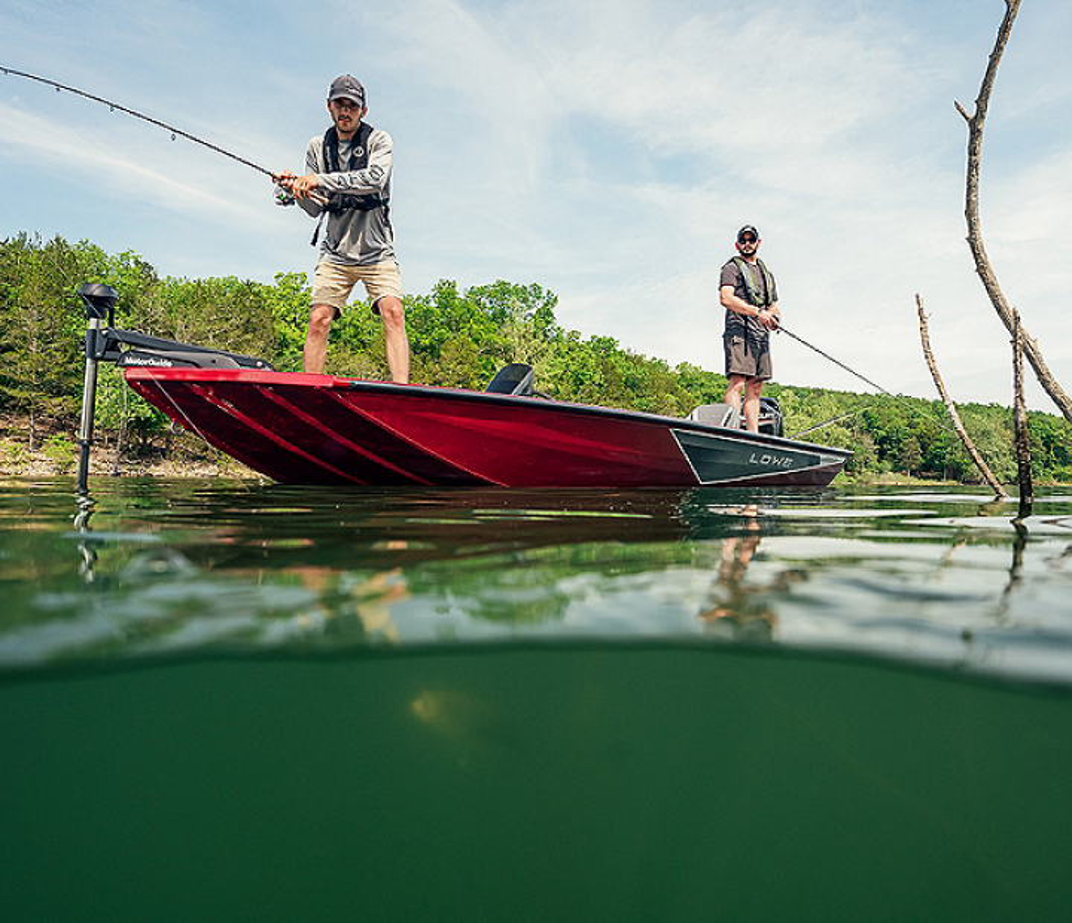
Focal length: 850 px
What's the length of the vector from the trolling motor at pixel (134, 356) to the boat gunwale at pixel (463, 396)? A rough figure will do.
Approximately 1.8 m.
What is the distance between the camera and the trolling motor shaft? A rough figure will do.
It's 4.1 m away.
